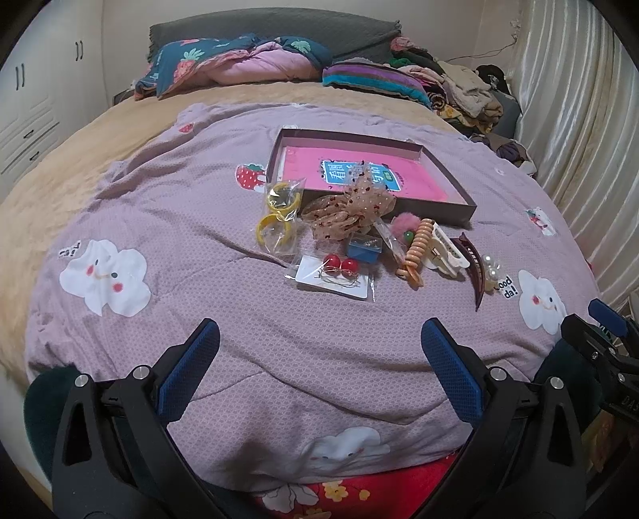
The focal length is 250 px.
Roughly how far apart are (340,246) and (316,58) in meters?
1.338

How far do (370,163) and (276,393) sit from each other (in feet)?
1.326

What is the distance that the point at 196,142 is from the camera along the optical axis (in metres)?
0.397

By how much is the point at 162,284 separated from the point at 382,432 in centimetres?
25.6

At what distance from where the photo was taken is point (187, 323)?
0.635ft

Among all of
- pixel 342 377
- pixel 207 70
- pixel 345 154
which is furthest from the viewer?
pixel 207 70

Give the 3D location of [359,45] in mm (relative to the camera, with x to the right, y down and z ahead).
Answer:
(335, -1738, 1475)

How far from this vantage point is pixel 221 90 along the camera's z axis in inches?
36.85

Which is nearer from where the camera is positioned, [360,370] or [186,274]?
[360,370]

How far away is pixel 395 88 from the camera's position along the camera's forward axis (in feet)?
3.464

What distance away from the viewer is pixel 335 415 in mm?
169

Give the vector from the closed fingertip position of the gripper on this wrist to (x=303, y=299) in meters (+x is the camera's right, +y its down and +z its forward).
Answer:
(-0.014, 0.007, 0.093)

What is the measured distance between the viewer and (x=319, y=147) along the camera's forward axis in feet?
1.513

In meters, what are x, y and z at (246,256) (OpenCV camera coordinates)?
(-0.076, 0.003, 0.251)

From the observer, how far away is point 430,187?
406mm

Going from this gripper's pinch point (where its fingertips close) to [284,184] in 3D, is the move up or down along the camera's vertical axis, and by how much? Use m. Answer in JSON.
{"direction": "up", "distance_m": 0.112}

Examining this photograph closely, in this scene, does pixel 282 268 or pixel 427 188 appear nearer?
pixel 282 268

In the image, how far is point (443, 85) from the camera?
4.406 ft

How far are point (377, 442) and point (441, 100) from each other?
1.940 meters

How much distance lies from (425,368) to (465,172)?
0.476 metres

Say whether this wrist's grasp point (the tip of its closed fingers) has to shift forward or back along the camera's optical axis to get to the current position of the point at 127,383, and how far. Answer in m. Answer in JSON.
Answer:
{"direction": "back", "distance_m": 0.077}

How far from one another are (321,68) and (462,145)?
0.958 meters

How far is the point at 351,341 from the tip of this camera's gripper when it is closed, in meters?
0.083

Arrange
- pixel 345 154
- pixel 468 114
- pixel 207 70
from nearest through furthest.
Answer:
pixel 345 154, pixel 207 70, pixel 468 114

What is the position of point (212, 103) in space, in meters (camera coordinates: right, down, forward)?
(-0.399, -0.561, 0.730)

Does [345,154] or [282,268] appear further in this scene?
[345,154]

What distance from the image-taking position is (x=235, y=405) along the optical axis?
0.511 ft
